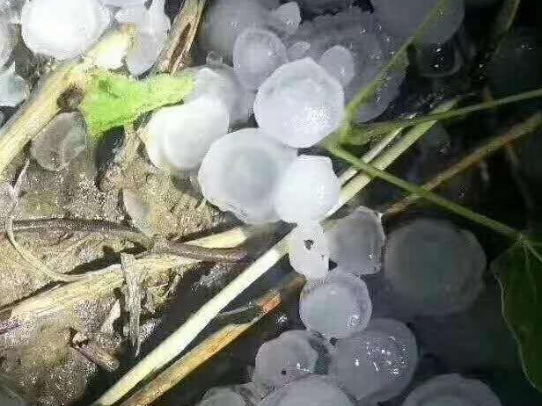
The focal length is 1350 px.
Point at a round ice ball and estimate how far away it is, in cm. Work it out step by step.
Position in the image: (244, 174)
Edge pixels: (236, 216), (254, 130)
Apparent span = sqrt((254 - 236)**2 + (216 - 130)**2) = 88 px
Real span ~ 2.1 cm
Distance = focal length * real span / apparent span = 1350 * 2.1 / 88 = 32.2 cm
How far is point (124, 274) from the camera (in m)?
0.337
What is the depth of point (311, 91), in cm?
31.5
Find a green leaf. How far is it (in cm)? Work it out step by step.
Position in the image: (128, 98)
Edge pixels: (81, 112), (192, 81)
Apparent span = sqrt((192 - 81)**2 + (112 - 81)**2) = 115 px
Real span ~ 2.8 cm
Distance = focal length * real span / apparent span = 1350 * 2.8 / 115 = 32.9 cm
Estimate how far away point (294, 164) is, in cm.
32.1
